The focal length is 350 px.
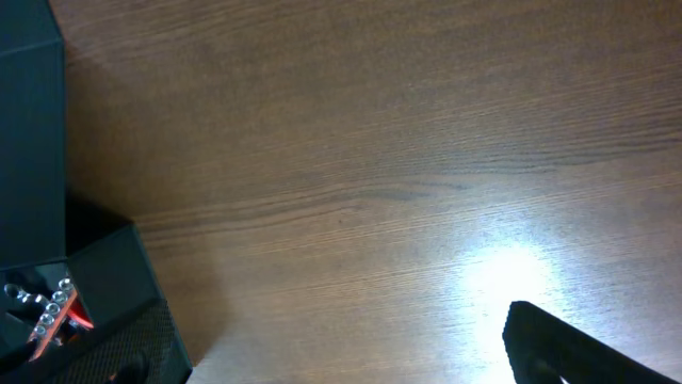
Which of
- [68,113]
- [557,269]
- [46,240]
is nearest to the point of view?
[46,240]

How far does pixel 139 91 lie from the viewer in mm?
298

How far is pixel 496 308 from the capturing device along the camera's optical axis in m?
0.343

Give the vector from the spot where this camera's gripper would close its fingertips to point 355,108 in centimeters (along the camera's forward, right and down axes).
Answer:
(20.0, 1.5, -10.5)

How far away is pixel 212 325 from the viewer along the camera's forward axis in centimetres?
36.3

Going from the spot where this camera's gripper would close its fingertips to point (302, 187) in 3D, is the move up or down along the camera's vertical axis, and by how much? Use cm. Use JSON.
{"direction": "up", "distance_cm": 3.8}

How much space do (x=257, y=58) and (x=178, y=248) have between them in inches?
7.73

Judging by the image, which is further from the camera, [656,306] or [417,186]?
[656,306]

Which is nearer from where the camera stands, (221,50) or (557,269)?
(221,50)

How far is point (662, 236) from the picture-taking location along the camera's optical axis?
31.4cm

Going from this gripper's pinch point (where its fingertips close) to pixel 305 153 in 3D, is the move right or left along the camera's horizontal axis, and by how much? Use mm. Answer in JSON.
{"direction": "left", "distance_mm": 29}

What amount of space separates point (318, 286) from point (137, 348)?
0.895 feet

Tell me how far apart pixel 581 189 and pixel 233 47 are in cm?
32.5

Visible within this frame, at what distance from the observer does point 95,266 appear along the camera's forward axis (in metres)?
0.285

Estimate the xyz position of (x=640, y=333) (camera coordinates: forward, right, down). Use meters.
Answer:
(0.344, 0.304, 0.143)

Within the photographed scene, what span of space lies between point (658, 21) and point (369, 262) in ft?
0.996

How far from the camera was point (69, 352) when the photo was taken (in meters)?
0.064

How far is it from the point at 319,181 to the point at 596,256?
270 mm

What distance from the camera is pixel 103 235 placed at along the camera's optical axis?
30.2 centimetres

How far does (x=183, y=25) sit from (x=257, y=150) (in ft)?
0.386

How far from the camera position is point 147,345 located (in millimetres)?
83

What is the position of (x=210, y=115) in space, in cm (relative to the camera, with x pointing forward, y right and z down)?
(30.2, -11.2, -6.6)

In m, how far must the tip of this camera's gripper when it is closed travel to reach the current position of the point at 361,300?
0.264

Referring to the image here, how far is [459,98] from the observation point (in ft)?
0.947

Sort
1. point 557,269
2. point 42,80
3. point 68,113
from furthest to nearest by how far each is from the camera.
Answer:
point 557,269, point 68,113, point 42,80

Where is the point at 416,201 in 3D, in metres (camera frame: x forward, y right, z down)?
(0.315, 0.071, 0.009)

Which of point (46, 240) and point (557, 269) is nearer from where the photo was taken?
point (46, 240)
